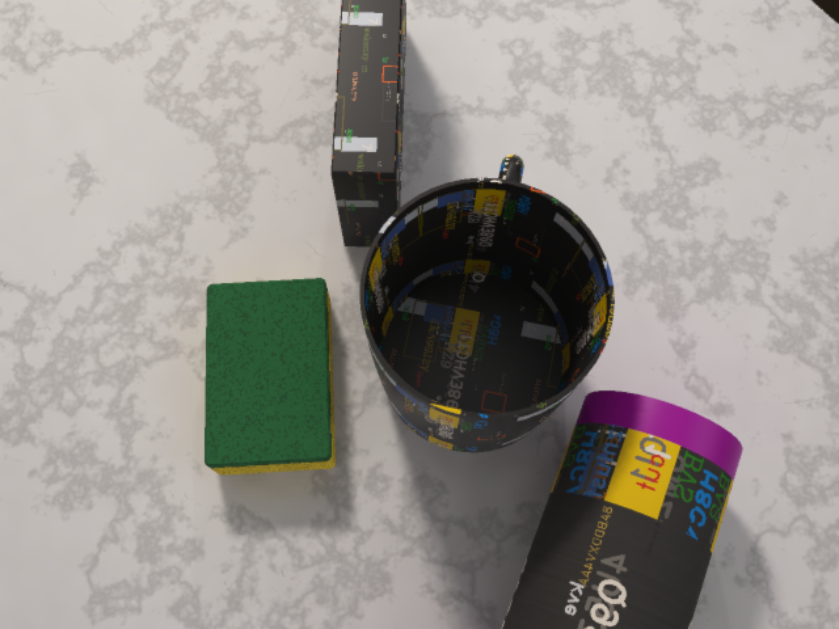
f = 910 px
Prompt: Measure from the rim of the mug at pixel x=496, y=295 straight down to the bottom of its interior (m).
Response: 0.091m.

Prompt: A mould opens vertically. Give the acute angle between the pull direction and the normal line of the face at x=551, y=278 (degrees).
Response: 87°.

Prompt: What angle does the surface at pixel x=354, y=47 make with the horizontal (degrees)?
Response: 0°.

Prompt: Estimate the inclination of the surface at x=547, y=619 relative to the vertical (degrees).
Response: 50°.

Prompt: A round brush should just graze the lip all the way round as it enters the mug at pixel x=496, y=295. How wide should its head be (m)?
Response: 0.094m.

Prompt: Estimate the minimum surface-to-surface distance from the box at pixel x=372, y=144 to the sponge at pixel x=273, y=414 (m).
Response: 0.028m.

